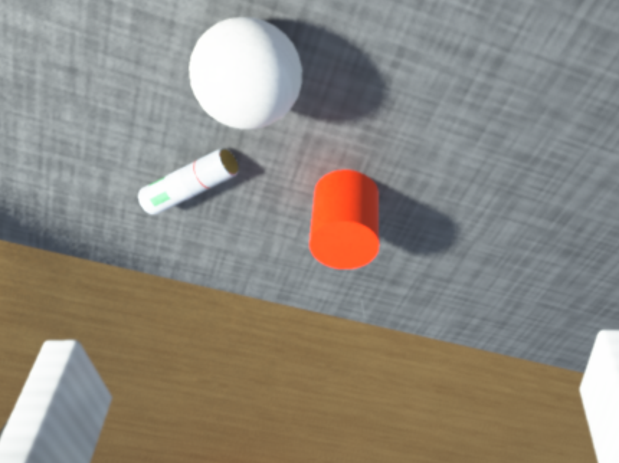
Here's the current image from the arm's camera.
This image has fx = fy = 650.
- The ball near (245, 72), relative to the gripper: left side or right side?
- left
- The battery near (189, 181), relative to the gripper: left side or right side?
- left
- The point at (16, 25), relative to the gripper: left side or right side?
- left
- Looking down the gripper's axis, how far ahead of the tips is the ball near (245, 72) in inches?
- 5.6 inches
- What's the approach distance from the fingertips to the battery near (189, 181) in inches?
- 6.6 inches
